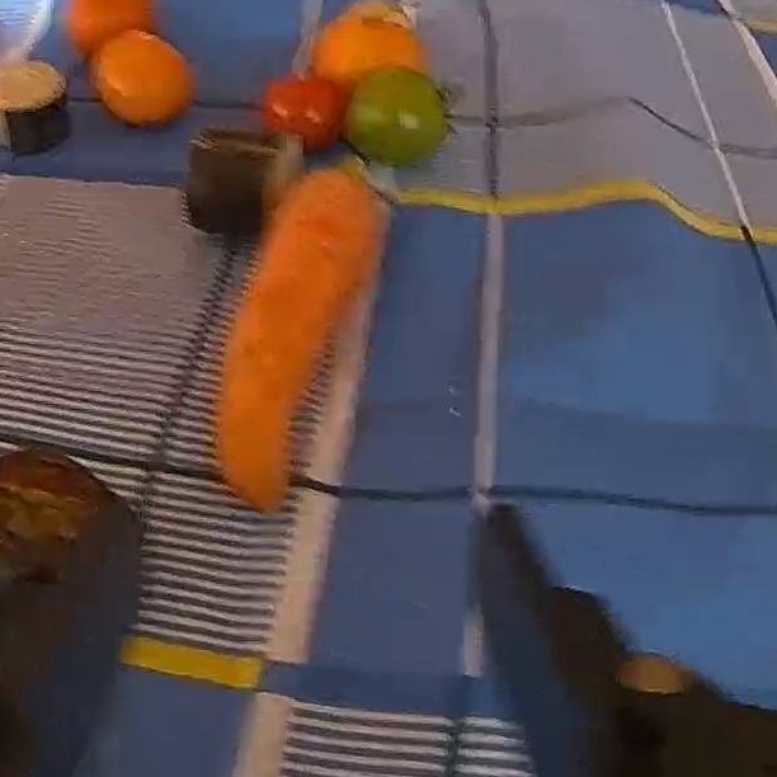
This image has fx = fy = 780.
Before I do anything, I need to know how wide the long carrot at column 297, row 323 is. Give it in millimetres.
Maybe 26 millimetres.
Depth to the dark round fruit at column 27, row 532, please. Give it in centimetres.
15.3 centimetres.
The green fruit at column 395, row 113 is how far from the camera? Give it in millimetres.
Approximately 248 millimetres.
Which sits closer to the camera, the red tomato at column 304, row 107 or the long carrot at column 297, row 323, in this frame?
The long carrot sits closer.
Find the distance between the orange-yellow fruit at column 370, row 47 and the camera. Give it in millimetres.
267 millimetres from the camera.
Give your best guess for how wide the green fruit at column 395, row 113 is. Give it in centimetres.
I'd estimate 3.5 centimetres.
